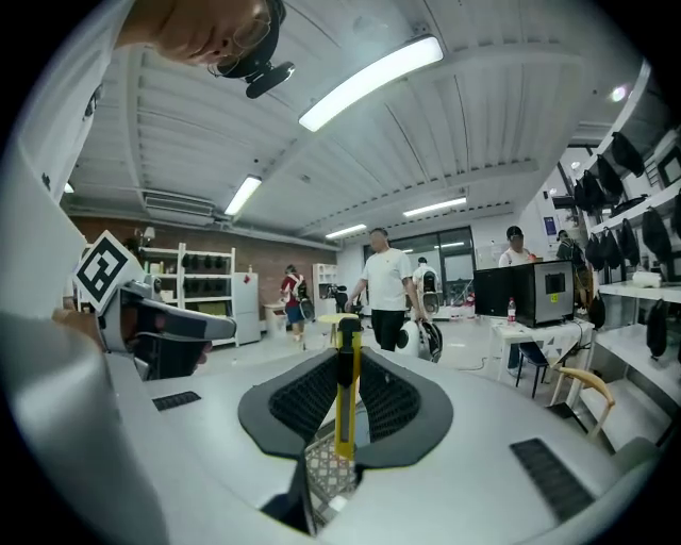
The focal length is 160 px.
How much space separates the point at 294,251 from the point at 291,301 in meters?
2.173

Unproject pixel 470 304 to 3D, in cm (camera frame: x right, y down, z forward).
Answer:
(301.1, 82.0, 334.3)

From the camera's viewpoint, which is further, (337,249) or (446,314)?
(337,249)

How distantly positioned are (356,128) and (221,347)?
4.238 m

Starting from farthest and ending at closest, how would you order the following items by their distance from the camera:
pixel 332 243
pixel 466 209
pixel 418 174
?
pixel 332 243
pixel 466 209
pixel 418 174

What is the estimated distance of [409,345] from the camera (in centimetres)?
129.2

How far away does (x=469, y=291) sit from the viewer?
3.634m

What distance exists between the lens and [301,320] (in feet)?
10.001

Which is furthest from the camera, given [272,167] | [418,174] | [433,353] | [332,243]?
[332,243]

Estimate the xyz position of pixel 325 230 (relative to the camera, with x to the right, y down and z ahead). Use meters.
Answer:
(-0.686, -1.242, 4.743)

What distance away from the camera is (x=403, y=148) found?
69.82 inches

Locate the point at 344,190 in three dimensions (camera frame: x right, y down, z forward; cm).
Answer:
(-6.6, -150.3, 277.6)

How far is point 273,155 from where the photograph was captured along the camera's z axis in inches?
69.41

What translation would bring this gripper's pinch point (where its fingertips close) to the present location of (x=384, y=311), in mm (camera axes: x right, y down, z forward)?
(378, 349, 1468)

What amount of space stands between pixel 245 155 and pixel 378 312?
2589mm

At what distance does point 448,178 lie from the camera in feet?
7.393

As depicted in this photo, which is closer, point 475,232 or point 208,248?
point 208,248

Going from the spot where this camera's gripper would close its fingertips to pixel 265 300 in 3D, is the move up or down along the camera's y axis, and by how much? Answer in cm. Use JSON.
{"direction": "down", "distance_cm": 71.3}

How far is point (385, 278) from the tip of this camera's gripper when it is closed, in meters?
1.502

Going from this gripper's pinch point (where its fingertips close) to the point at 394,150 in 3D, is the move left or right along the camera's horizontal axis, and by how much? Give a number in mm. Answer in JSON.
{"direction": "right", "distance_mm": 632}

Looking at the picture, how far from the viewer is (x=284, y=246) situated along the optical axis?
4.517 meters

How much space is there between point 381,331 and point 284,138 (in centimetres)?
247.4

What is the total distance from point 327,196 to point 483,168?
2831 mm

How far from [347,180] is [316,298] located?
367.9 cm

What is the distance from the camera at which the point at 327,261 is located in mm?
5770

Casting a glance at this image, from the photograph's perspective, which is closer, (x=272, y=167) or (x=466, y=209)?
(x=272, y=167)

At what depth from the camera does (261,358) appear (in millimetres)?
2341
